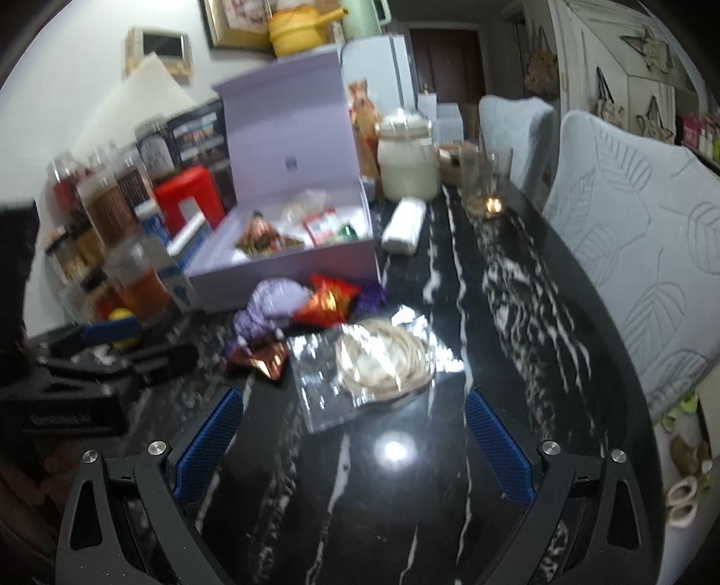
What is the true 3D distance from point x=272, y=240 to point x=253, y=495?
29 centimeters
how far away is point x=373, y=151 from point x=527, y=295
33 centimeters
distance camera point x=246, y=494
15 centimeters
whats closer to the camera point x=171, y=305 or point x=527, y=295
point x=527, y=295
What's the z-distance of point x=253, y=495 from the camera?
15 centimeters
What's the distance from my viewpoint to point x=272, y=240?
34 centimeters
Which of point x=343, y=423 and point x=373, y=151 is the camera farther from?
point x=373, y=151
